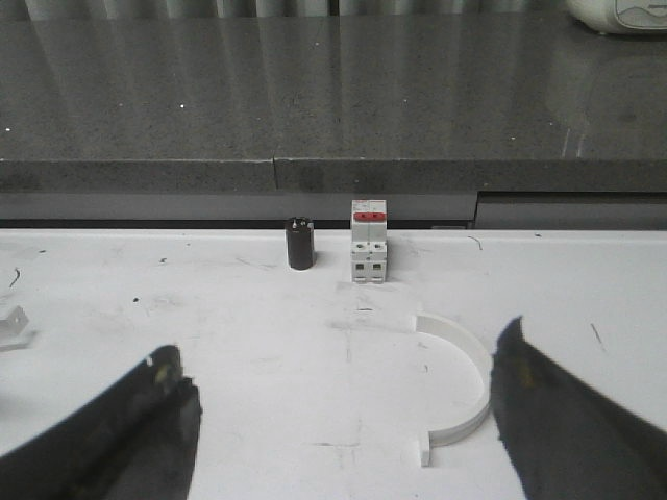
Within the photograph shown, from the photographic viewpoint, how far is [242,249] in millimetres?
587

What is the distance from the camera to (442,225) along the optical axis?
61.0 centimetres

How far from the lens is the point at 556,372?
0.307 feet

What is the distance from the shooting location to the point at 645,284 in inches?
20.25

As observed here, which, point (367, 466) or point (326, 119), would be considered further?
point (326, 119)

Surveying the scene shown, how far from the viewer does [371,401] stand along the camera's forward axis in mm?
416

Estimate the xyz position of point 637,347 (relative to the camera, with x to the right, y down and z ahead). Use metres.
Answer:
(0.267, 0.095, 0.451)

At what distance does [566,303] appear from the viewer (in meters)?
0.498

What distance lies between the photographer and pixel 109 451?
3.04 inches

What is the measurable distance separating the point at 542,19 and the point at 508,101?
43.5 cm

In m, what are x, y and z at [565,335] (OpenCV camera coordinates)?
(0.212, 0.088, 0.465)

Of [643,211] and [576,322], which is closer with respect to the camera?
[576,322]

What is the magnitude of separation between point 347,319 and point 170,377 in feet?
1.306

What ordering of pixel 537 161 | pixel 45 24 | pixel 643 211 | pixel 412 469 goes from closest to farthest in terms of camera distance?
pixel 412 469
pixel 537 161
pixel 643 211
pixel 45 24

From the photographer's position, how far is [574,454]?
0.257 ft

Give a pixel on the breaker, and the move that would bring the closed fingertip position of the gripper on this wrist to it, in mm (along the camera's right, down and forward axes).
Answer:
[367,240], offset (34, -30, 399)

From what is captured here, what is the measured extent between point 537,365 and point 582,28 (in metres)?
0.993

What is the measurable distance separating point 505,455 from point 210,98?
56.4 cm
